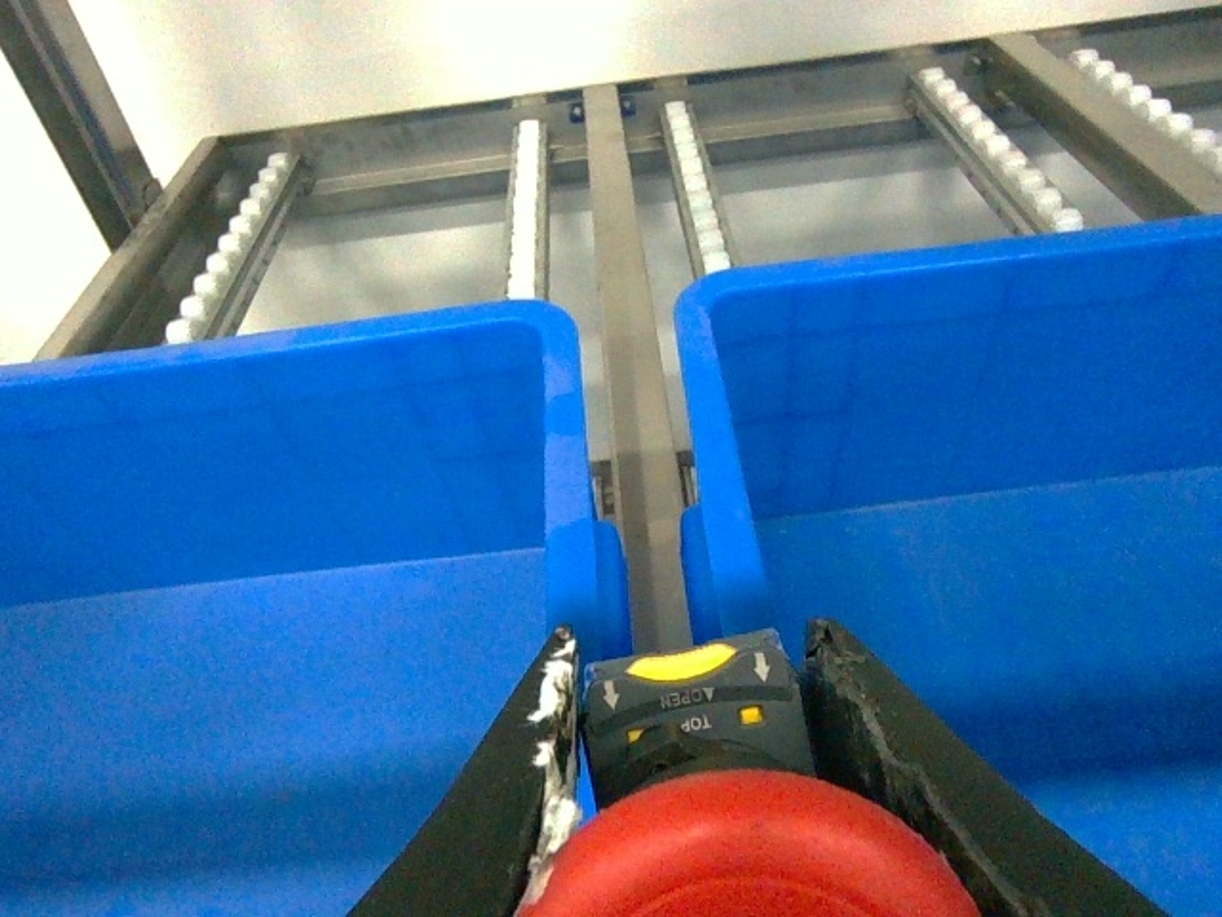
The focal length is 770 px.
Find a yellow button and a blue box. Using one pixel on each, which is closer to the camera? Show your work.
Yellow button: pixel (701, 660), depth ≈ 9.8 cm
Blue box: pixel (961, 444), depth ≈ 39.6 cm
Compare the depths: 9.8 < 39.6
Closer: yellow button
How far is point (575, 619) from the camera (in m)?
0.225
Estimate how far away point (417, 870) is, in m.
0.062
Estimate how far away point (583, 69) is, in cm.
86.3
